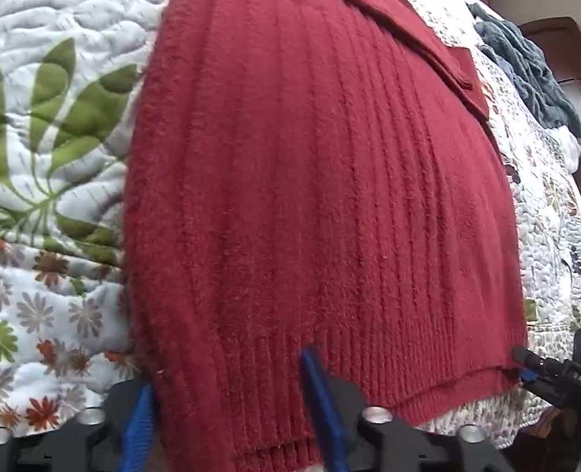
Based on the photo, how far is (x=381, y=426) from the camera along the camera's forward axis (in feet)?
0.23

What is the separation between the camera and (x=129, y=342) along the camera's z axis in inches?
4.05

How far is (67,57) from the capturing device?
0.10m

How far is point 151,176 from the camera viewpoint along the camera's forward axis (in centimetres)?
11.6

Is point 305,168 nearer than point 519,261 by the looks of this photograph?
Yes

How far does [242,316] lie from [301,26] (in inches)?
7.68

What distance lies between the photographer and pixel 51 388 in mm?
80

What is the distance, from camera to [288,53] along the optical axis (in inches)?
7.09

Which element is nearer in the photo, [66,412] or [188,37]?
[66,412]

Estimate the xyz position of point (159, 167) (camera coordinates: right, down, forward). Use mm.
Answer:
(-49, -27, 119)

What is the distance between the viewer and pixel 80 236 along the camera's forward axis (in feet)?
0.33

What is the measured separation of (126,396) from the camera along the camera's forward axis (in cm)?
7.8

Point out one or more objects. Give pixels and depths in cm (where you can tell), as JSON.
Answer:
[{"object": "dark red knit sweater", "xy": [315, 179], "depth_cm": 16.8}, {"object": "blue-grey cloth", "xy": [523, 59]}]

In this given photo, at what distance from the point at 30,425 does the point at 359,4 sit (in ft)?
1.34

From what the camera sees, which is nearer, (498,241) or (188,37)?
(188,37)

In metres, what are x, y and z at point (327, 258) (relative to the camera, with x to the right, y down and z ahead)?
(0.018, 0.011, 0.163)

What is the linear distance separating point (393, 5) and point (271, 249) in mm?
412

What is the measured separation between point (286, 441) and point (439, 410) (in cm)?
14.8
